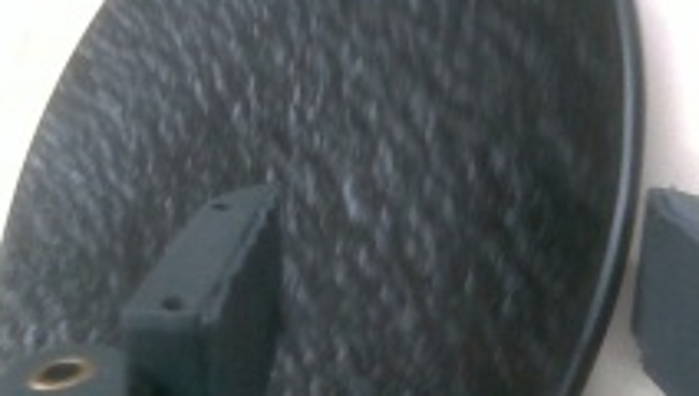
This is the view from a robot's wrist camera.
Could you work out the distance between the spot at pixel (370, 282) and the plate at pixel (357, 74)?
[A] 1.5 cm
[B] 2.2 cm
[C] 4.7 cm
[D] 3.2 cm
C
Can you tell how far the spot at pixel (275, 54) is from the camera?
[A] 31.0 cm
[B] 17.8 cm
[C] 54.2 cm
B
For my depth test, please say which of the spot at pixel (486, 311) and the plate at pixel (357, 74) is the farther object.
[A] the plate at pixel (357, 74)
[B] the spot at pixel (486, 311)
A
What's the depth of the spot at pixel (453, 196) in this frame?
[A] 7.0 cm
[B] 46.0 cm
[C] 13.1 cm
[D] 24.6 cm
C
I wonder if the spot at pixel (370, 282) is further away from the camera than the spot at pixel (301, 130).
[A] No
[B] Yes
A
